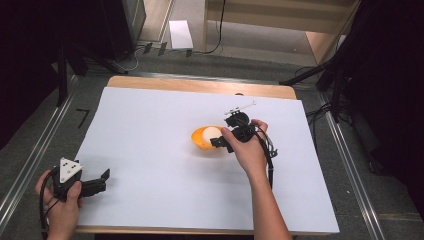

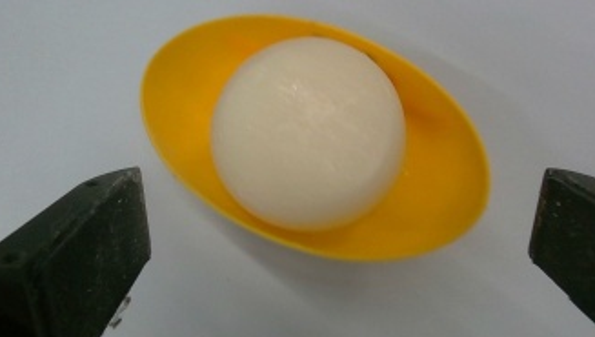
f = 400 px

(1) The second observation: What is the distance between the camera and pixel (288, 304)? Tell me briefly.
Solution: Looks like 6.8 in.
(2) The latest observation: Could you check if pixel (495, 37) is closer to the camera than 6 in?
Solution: nope
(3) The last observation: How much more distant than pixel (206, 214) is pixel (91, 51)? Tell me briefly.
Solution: 1.7 in, approximately.
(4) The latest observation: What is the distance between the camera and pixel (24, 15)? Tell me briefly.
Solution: Maybe 10.0 in.
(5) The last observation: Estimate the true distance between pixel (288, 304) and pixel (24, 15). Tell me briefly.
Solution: Approximately 9.7 in.
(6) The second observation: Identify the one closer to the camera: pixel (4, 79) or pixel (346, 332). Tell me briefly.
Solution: Looks like pixel (346, 332).
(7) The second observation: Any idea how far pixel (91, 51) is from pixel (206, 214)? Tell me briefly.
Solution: About 5.0 in apart.
